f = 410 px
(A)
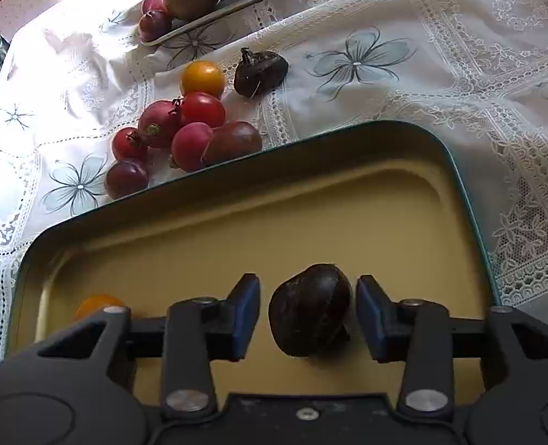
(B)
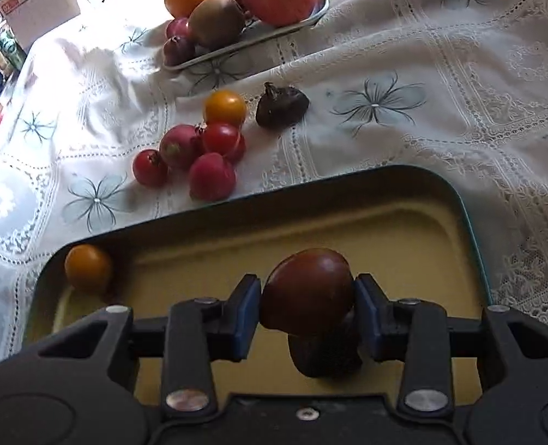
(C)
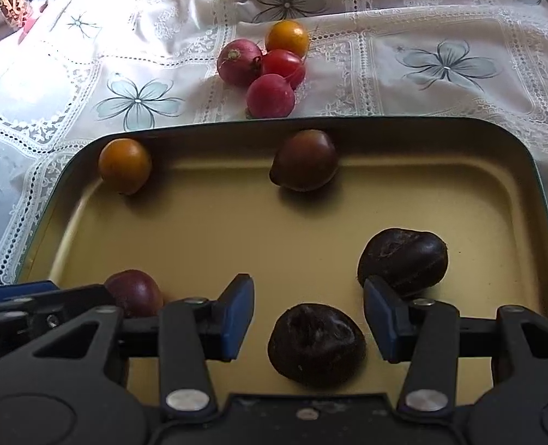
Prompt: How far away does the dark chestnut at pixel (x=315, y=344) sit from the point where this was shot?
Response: Depth: 17.6 cm.

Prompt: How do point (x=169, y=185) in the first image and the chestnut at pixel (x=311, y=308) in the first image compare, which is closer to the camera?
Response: The chestnut at pixel (x=311, y=308) in the first image, by the look of it.

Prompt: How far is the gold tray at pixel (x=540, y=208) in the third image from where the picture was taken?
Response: About 17.5 cm from the camera.

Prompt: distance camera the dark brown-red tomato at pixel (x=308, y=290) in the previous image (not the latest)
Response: Close to 12.8 cm.

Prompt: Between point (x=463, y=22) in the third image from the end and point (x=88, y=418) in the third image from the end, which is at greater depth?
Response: Point (x=463, y=22) in the third image from the end is further away.

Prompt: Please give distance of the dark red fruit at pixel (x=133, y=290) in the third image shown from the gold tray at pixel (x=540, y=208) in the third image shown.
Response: 21.9 cm

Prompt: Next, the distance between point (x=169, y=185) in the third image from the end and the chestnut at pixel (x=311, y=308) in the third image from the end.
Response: About 13.7 cm.

